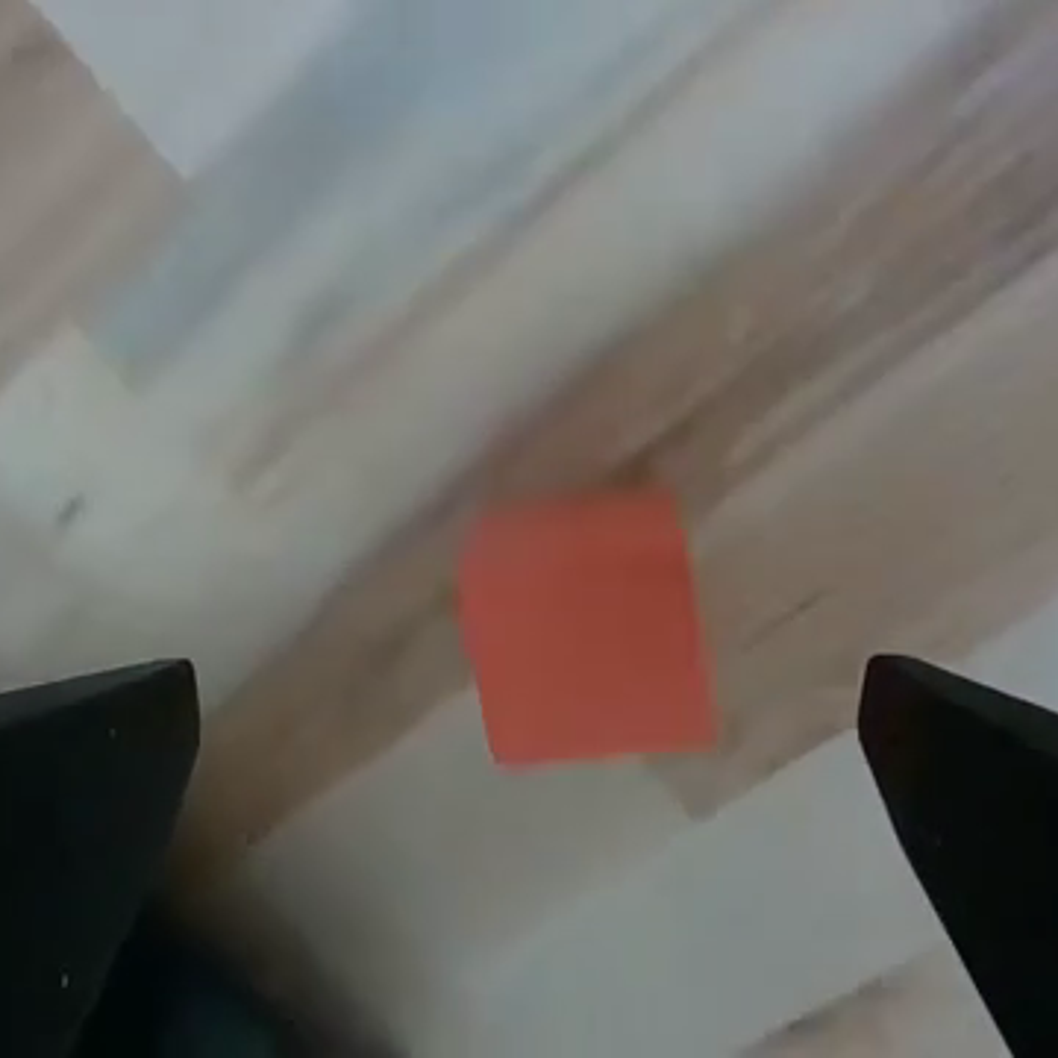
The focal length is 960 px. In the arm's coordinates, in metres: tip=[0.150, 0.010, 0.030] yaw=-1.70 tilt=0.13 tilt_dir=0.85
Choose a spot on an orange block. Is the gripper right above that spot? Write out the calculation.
Orange block: pixel (583, 633)
Where the gripper would land: (535, 645)
Gap right in the picture ≈ 0.006 m
Gap up in the picture ≈ 0.002 m
Picture right, in the arm's axes = (cos(yaw), sin(yaw)) = (cos(-1.70), sin(-1.70)) = (-0.129, -0.992)
Picture up, in the arm's axes = (-sin(yaw), cos(yaw)) = (0.992, -0.129)
Move = gap right * picture right + gap up * picture up = 0.006 * (-0.129, -0.992) + 0.002 * (0.992, -0.129) = (0.001, -0.006) m
New position = tip + move = (0.150, 0.010) + (0.001, -0.006) = (0.151, 0.004) m
Length of the move = sqrt(0.001^2 + (-0.006)^2) = 0.006 m
Lined up (within 0.02 m)? 0.006 < 0.02, so yes
